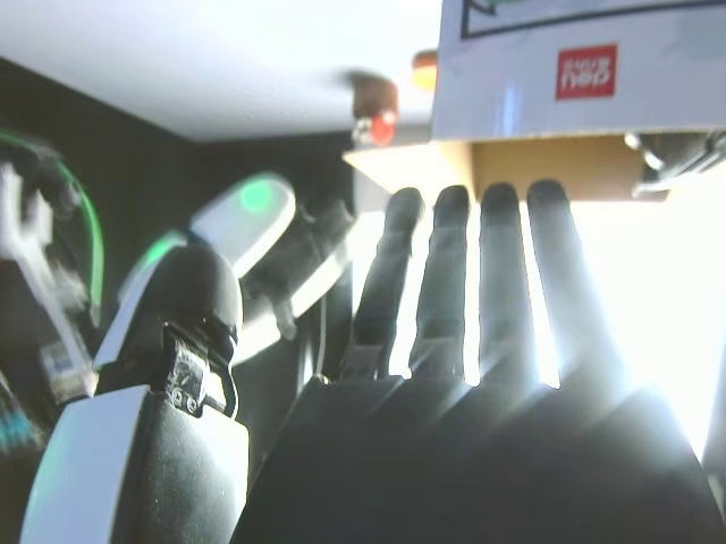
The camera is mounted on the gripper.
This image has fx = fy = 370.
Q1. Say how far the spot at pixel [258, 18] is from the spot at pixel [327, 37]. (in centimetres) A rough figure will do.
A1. They're about 6 cm apart.

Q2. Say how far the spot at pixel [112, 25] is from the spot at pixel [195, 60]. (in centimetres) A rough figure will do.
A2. They're about 8 cm apart.

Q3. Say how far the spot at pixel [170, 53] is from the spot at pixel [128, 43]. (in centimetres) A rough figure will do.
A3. They're about 4 cm apart.

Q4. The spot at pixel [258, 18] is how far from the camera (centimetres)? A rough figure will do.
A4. Somewhere near 34 cm.

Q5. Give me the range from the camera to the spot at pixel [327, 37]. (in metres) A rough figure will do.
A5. Approximately 0.35 m.

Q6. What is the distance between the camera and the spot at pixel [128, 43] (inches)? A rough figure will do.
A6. I'd estimate 15 in.

